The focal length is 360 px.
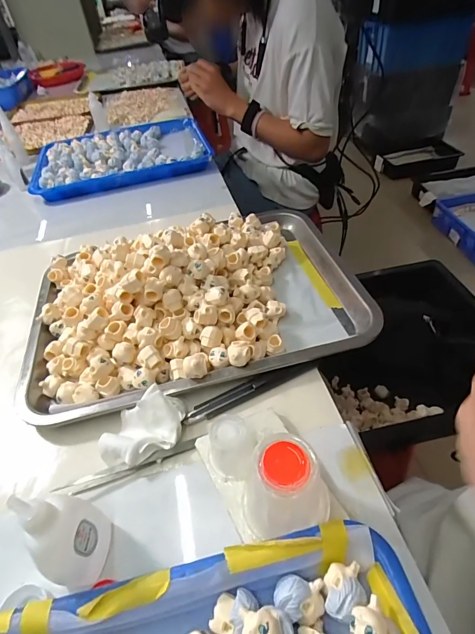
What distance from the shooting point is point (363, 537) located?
21.6 centimetres

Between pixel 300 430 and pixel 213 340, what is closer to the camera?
pixel 300 430

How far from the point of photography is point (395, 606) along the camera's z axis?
196mm

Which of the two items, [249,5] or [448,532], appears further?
[249,5]

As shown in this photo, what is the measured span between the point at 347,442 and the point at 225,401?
0.350 feet

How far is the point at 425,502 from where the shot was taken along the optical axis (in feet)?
1.257

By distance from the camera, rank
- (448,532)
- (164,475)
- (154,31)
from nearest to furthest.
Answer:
(164,475), (448,532), (154,31)

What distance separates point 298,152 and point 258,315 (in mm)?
640

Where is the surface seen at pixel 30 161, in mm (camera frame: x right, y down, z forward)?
(-436, -328, 766)

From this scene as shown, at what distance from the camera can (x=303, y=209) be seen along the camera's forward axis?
0.990 meters

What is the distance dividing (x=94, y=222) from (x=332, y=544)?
1.979ft

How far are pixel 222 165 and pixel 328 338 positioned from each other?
0.811m

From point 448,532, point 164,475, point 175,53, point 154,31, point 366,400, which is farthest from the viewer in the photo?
point 175,53

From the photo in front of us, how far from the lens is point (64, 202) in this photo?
0.637 metres

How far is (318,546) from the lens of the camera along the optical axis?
21.6 centimetres

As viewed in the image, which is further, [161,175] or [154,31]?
[154,31]

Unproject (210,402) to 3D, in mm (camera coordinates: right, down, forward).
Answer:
(-24, 76, 323)

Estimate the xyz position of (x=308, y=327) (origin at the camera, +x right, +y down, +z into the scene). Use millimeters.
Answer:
(74, 11, 378)

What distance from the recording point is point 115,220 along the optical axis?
2.138ft

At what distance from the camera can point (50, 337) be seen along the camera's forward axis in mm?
395

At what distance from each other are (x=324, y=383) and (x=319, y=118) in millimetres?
661

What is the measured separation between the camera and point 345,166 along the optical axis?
0.992m

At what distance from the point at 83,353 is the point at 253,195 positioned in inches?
27.81
